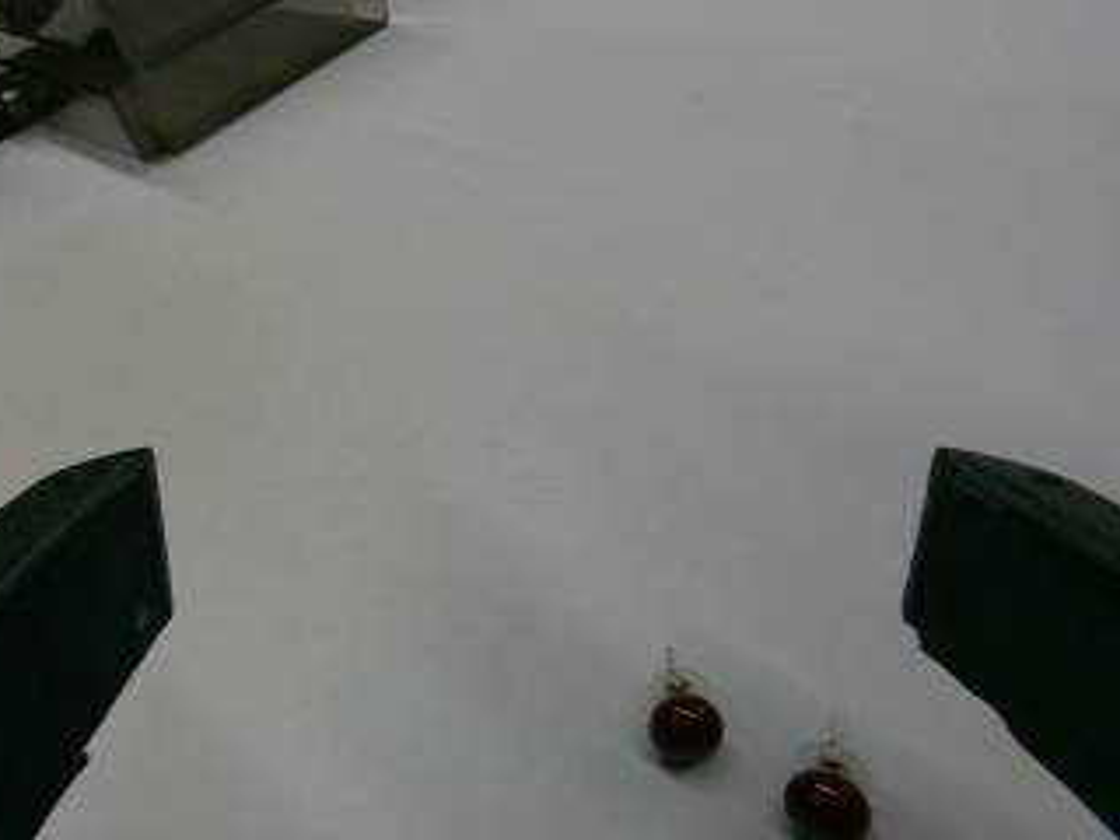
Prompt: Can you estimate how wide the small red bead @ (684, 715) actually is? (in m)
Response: 0.011 metres

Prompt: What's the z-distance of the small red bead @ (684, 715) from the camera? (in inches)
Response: 4.8 inches

